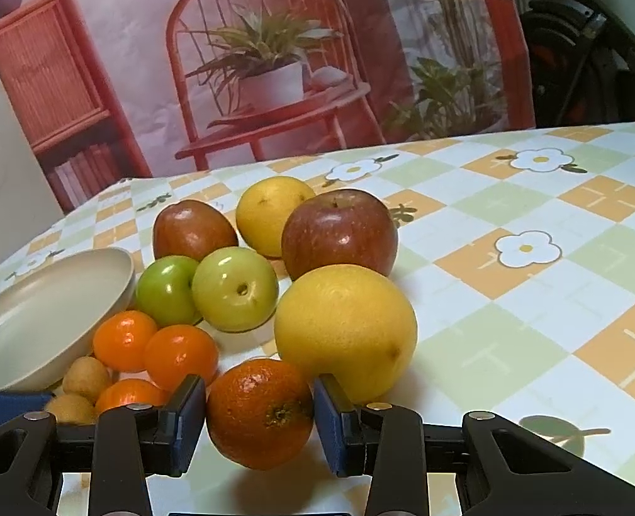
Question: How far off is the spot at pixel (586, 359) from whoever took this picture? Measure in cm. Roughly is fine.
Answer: 17 cm

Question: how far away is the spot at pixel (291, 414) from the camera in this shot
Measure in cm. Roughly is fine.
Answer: 14 cm

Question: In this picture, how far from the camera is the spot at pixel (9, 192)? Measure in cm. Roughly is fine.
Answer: 110 cm

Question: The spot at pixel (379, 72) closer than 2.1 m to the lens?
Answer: Yes

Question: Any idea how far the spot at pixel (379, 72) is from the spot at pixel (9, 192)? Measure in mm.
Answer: 1028 mm

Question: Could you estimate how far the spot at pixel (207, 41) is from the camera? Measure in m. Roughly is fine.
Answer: 0.88 m

